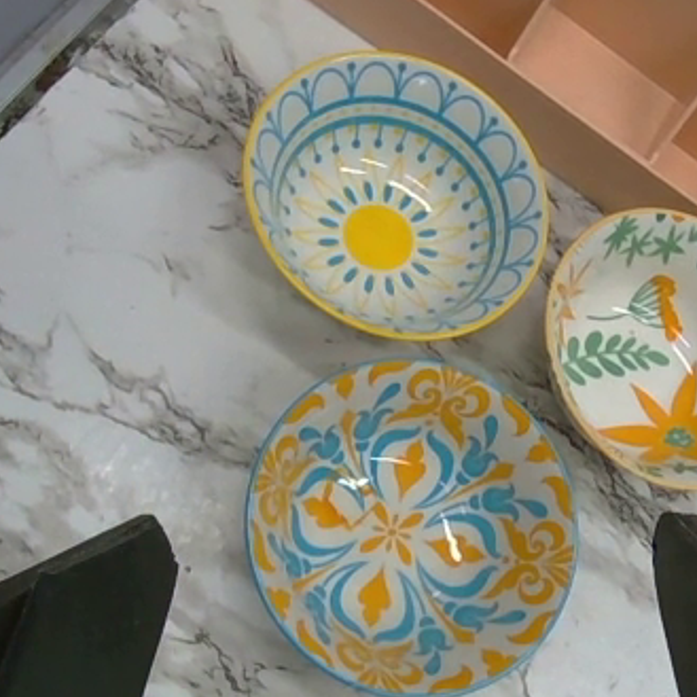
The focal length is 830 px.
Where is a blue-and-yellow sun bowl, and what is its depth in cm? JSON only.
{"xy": [390, 183], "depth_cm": 36.6}
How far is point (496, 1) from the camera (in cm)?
37.6
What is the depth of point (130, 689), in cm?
12.9
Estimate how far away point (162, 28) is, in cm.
36.7
